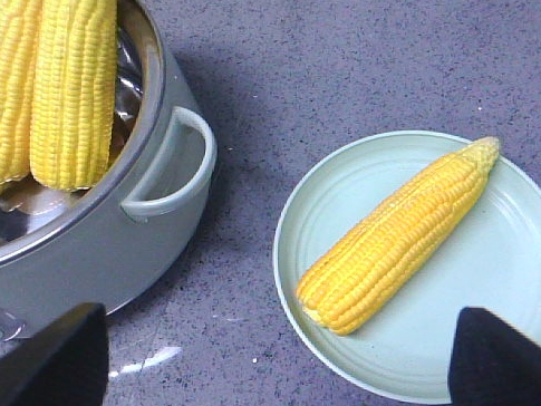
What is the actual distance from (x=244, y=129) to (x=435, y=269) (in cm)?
19.6

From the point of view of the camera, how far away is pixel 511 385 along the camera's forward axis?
0.094 metres

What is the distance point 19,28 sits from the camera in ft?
1.184

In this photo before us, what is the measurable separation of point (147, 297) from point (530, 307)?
0.266 metres

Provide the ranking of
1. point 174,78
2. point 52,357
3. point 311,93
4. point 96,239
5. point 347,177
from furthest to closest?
1. point 311,93
2. point 347,177
3. point 174,78
4. point 96,239
5. point 52,357

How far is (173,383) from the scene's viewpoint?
0.384m

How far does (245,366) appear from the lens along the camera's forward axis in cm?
38.2

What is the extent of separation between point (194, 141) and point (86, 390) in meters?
0.258

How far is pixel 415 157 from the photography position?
422 millimetres

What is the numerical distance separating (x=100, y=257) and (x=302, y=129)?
0.208 meters

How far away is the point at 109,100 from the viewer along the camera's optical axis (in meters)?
0.375

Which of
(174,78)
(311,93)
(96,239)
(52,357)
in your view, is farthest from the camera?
(311,93)

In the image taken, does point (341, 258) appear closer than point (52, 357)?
No

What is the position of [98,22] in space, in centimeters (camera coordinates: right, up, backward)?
(-10.6, 11.2, -35.0)

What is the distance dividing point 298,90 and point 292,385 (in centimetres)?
24.9

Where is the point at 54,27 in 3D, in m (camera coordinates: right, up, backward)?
(-0.132, 0.108, -0.347)

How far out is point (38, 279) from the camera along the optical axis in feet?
1.040

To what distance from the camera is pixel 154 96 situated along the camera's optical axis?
0.331 m

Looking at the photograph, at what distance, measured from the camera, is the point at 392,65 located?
0.487 metres

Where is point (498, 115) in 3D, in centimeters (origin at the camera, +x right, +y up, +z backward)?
(18.4, 7.1, -44.9)

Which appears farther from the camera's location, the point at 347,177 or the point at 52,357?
the point at 347,177

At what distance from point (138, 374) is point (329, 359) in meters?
0.136
